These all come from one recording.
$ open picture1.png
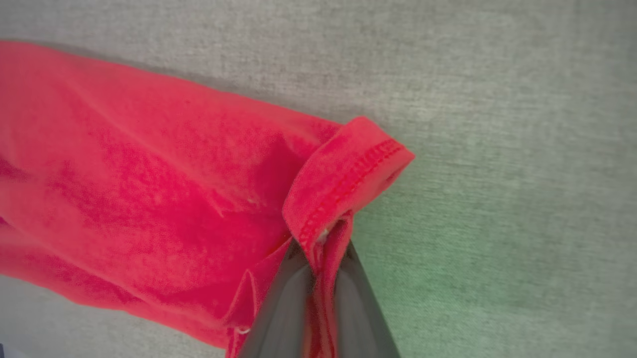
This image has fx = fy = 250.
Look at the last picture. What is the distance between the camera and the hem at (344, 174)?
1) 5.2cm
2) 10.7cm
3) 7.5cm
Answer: 3) 7.5cm
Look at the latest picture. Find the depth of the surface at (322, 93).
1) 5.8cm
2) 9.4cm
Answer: 2) 9.4cm
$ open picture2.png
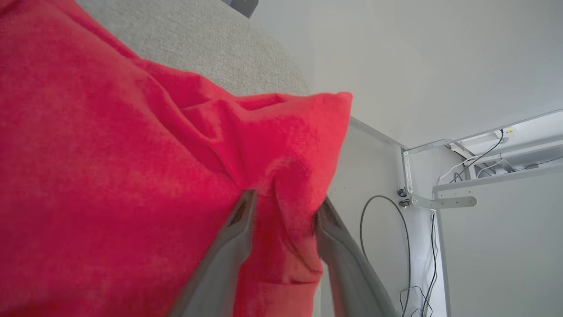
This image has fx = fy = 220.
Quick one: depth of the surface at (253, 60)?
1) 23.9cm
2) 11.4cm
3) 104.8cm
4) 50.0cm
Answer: 1) 23.9cm
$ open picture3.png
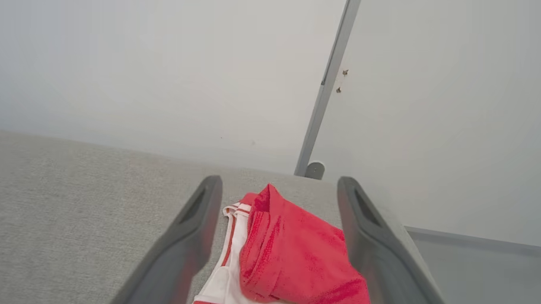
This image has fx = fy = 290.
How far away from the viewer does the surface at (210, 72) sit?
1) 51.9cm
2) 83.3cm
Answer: 1) 51.9cm
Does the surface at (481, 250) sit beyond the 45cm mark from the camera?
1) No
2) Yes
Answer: 2) Yes
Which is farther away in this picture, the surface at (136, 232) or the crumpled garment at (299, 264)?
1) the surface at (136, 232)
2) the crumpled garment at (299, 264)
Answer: 1) the surface at (136, 232)
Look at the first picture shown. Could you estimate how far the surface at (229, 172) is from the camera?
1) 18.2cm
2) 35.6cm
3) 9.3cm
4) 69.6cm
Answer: 3) 9.3cm
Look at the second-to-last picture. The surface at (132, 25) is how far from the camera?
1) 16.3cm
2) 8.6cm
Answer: 1) 16.3cm
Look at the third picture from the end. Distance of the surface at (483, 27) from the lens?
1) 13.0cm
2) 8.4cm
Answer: 2) 8.4cm
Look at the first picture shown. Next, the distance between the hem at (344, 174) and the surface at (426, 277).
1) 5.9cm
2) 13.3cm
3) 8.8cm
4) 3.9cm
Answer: 1) 5.9cm
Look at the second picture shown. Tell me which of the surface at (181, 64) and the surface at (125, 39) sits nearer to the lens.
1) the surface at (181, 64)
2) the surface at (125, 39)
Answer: 2) the surface at (125, 39)
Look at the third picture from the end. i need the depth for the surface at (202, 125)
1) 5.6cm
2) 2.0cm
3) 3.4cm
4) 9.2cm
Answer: 4) 9.2cm
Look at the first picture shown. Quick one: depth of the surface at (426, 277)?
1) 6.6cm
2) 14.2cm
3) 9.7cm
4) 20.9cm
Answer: 3) 9.7cm
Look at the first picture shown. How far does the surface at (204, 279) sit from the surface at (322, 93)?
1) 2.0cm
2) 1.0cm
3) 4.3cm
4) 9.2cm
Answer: 4) 9.2cm
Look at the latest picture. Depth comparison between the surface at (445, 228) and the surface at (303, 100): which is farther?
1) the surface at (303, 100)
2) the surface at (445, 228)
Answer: 2) the surface at (445, 228)
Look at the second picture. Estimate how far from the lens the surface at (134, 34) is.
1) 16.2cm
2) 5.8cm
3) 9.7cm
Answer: 1) 16.2cm
